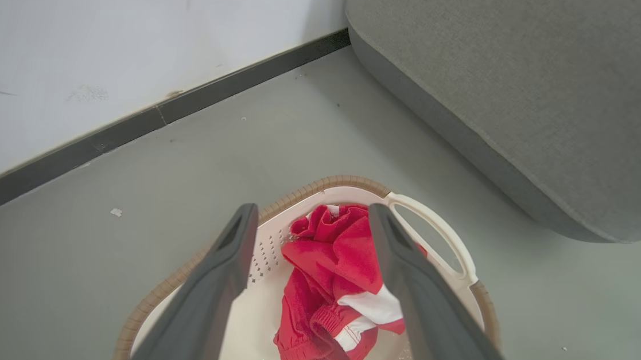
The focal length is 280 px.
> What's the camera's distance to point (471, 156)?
44.2 cm
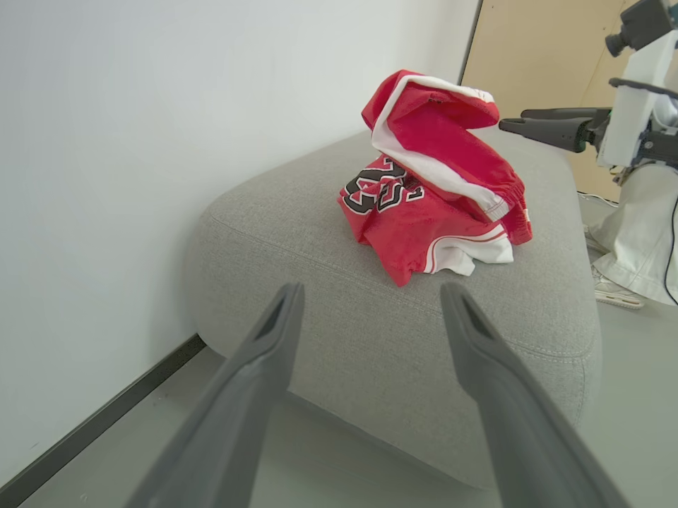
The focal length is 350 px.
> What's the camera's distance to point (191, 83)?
45.8 cm
